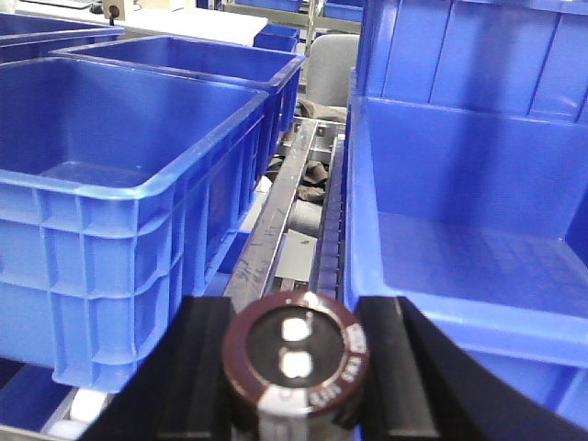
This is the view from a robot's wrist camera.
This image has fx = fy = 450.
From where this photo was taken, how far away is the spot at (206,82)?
Around 66.1 cm.
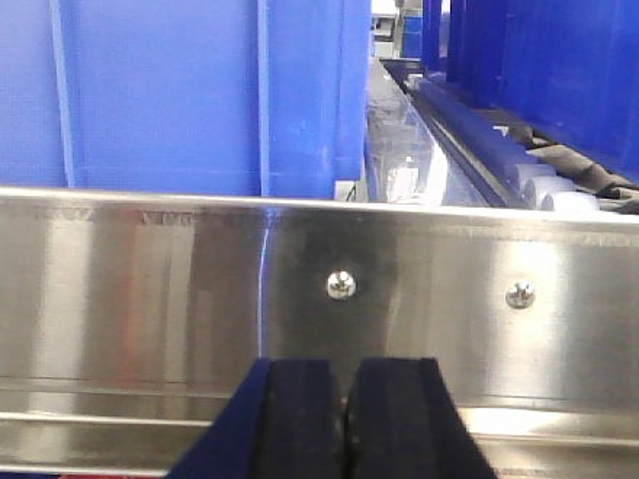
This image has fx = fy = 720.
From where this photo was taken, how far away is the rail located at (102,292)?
Around 23.0 cm.
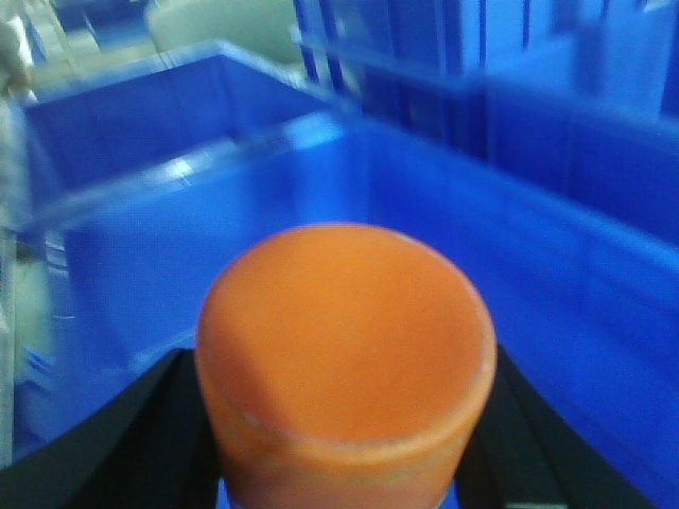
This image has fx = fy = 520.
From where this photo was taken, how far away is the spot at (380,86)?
Around 69.4 cm.
